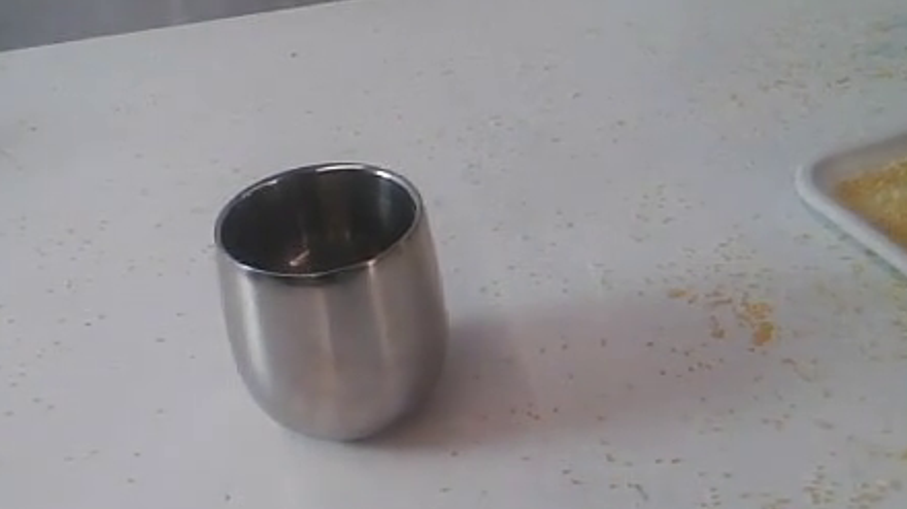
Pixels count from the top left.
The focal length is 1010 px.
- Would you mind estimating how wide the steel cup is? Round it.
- 7 cm
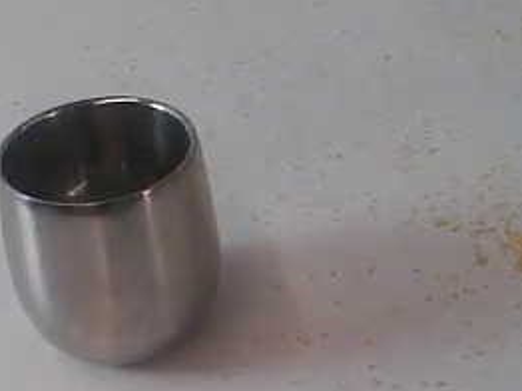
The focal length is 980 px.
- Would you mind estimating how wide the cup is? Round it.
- 7 cm
